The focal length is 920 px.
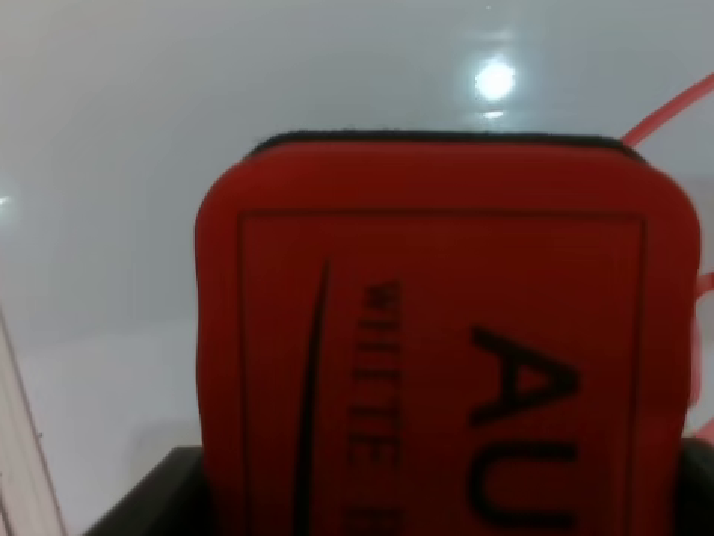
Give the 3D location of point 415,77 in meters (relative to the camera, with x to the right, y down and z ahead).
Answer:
(0.011, -0.035, 0.168)

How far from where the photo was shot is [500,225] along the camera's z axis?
0.098 meters

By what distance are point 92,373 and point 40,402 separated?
0.012 m

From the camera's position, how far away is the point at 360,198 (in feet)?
0.326

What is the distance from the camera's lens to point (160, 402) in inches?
6.95

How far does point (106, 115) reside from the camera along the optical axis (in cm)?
17.1

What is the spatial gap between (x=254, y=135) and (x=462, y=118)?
0.039m

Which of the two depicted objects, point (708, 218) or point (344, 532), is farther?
point (708, 218)

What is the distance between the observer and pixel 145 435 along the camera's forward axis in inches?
6.98

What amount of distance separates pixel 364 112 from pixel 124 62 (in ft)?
0.146

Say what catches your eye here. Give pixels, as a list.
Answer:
- eraser (444, 337)

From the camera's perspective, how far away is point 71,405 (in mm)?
177

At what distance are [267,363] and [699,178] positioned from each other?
4.00 inches

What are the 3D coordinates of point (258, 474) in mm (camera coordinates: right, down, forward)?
(-11, 23, 103)

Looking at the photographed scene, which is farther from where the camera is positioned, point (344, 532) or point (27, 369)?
point (27, 369)

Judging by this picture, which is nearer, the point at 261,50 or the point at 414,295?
the point at 414,295

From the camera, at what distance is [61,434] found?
0.583 feet

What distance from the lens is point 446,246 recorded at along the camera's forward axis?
0.099 metres
